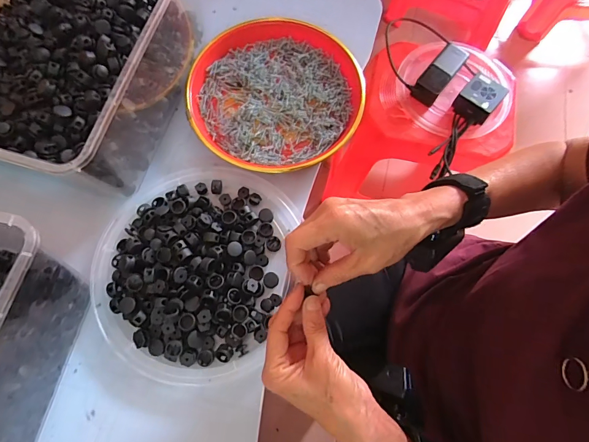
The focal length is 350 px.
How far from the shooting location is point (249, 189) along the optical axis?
427mm

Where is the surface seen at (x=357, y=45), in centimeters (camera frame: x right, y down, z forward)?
(9.0, -25.2, 50.7)

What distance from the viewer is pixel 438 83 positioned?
720mm

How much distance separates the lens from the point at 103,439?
343 millimetres

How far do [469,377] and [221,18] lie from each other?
0.567m

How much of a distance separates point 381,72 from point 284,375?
2.306ft

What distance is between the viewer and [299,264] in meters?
0.284

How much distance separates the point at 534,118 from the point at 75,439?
1.624 m

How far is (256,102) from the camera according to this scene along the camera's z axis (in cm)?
45.7

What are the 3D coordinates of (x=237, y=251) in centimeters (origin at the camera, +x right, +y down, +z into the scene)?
(-6.3, 3.3, 38.9)

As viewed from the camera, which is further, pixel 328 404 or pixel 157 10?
pixel 157 10

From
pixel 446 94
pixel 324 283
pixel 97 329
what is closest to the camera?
pixel 324 283

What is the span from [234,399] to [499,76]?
80.8cm

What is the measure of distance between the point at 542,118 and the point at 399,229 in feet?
4.683

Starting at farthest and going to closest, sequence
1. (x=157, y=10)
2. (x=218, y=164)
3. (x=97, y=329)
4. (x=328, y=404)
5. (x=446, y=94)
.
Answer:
1. (x=446, y=94)
2. (x=218, y=164)
3. (x=97, y=329)
4. (x=157, y=10)
5. (x=328, y=404)

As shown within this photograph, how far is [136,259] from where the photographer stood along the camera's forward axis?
15.14 inches

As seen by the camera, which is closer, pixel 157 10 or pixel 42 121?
pixel 157 10

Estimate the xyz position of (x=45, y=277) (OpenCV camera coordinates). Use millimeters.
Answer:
(-216, 49, 307)

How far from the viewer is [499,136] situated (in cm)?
72.9

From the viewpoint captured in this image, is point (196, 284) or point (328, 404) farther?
point (196, 284)

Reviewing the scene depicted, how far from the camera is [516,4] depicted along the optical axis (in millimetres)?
1500

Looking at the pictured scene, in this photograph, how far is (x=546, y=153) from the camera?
345 millimetres

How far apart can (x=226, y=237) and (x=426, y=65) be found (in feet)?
2.130
